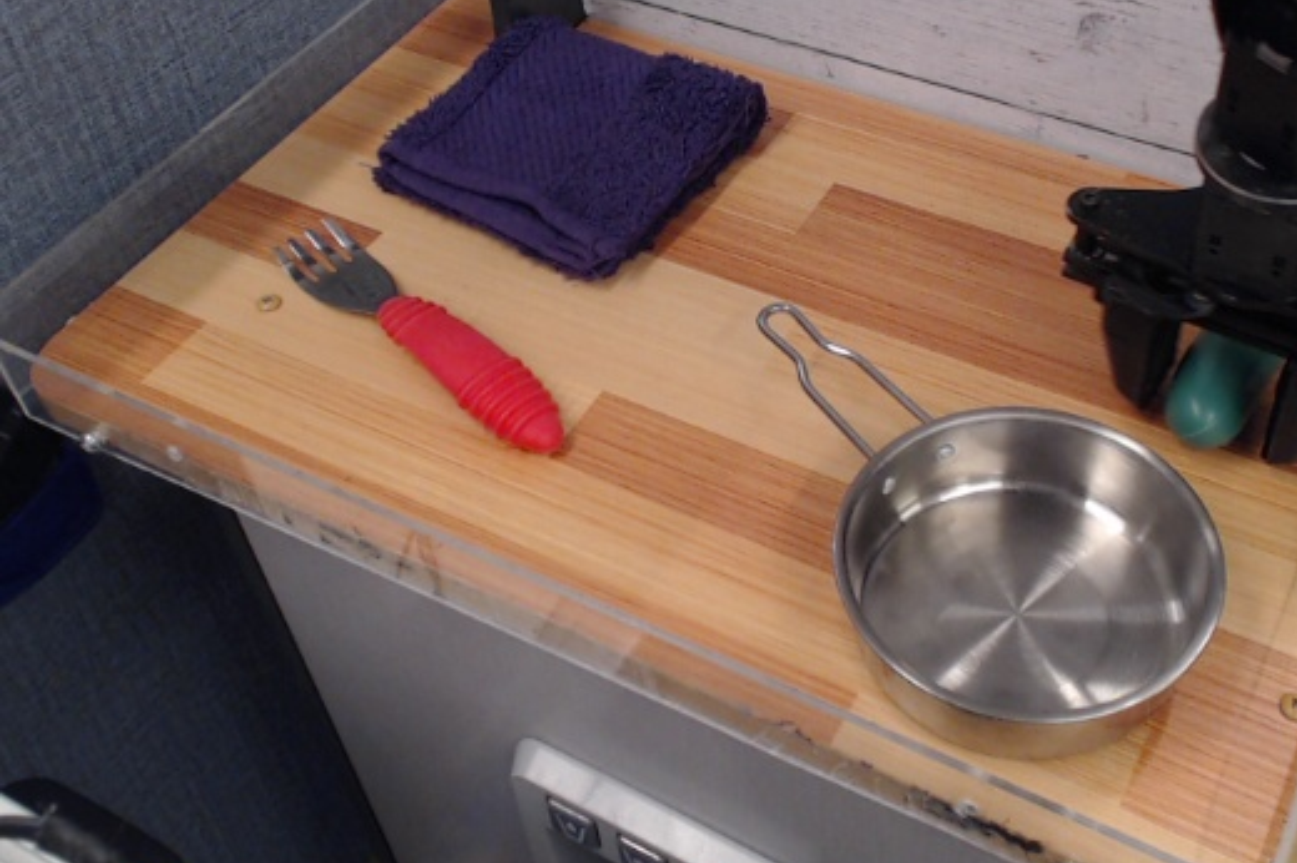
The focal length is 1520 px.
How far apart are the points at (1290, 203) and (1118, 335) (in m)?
0.084
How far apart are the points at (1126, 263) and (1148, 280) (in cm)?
0.8
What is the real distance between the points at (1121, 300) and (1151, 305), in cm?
0.8
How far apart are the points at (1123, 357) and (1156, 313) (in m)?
0.022
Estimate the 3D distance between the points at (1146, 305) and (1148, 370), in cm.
3.4
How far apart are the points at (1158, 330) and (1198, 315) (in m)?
0.019
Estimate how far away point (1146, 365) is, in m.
0.435
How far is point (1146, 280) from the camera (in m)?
0.415
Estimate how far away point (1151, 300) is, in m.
0.416
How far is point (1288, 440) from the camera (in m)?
0.424
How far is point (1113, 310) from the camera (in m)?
0.421
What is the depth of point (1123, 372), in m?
0.440
